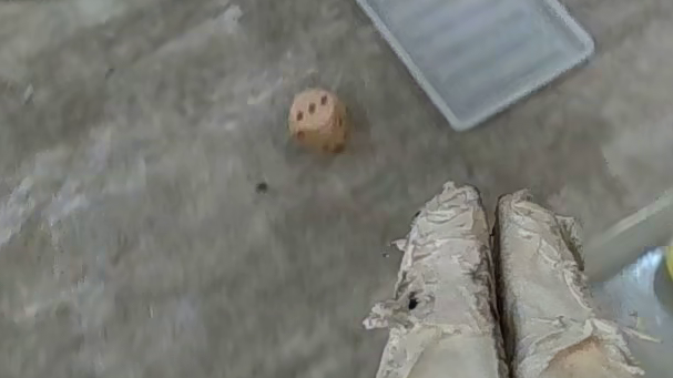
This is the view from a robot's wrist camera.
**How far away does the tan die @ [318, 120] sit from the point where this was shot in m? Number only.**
0.751

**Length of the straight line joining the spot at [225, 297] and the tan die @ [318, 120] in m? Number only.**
0.204

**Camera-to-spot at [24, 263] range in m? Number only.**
0.805

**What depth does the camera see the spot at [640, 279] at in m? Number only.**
0.657

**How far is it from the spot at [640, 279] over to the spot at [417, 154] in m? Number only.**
0.264

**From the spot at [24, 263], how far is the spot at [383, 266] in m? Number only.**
0.387

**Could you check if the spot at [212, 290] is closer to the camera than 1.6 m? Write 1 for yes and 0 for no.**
1

